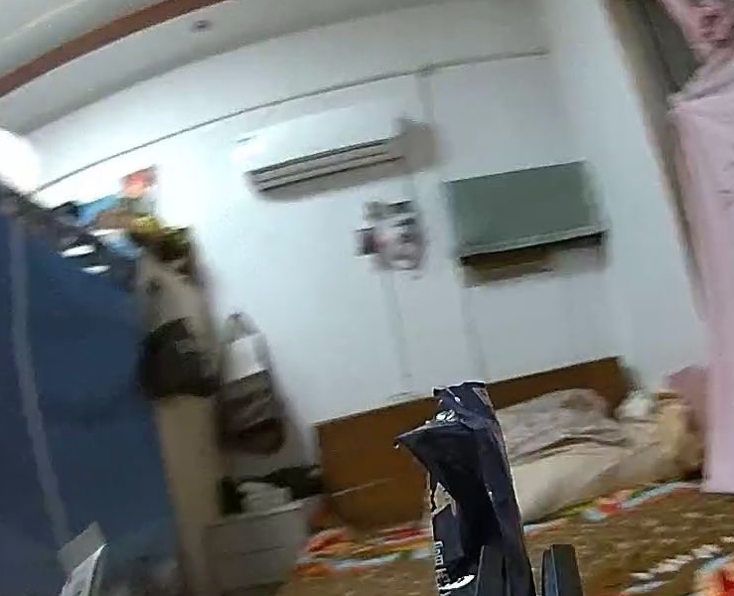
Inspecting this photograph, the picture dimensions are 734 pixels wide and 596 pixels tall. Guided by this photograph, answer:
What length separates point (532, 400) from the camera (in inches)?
90.34

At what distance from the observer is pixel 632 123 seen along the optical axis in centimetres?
210.7

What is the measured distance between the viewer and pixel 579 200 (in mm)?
2722

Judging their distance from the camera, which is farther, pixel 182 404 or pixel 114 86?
pixel 114 86

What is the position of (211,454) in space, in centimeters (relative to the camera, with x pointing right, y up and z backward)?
(-69.3, -63.9, -253.1)

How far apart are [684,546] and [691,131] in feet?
4.126

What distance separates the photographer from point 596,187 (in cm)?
270.1

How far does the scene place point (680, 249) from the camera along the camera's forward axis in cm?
186.5

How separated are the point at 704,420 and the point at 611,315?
88.0 cm

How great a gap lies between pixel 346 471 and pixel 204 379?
0.759 metres

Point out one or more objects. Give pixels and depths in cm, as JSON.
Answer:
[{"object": "dark blue wrapper", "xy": [480, 498], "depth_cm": 11.6}]

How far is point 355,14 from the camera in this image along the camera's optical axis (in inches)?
127.21

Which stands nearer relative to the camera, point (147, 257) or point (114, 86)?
point (147, 257)

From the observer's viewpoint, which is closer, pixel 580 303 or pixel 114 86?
pixel 580 303

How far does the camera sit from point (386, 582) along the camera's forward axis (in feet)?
4.943

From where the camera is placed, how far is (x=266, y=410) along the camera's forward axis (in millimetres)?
2700

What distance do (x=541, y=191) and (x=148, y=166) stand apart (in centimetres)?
208.4

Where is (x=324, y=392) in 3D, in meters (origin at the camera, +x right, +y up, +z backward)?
(-0.198, -0.423, -2.767)
